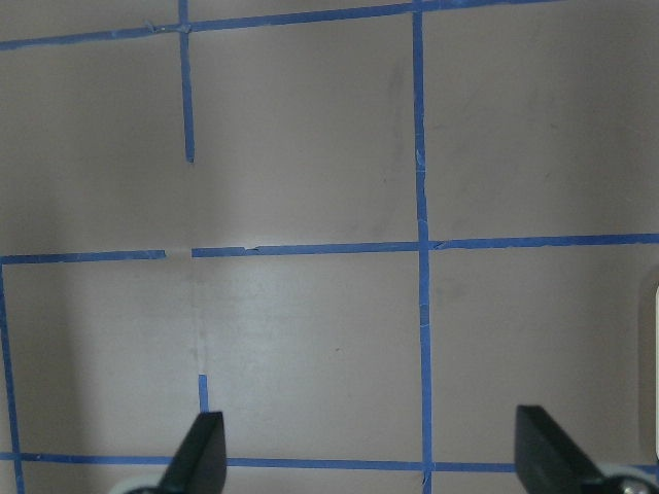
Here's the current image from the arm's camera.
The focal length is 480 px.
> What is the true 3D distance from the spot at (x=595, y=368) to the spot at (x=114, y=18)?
62.4 cm.
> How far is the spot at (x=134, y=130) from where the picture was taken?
51.9 cm.
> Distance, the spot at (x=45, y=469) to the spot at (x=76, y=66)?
47.1 cm.
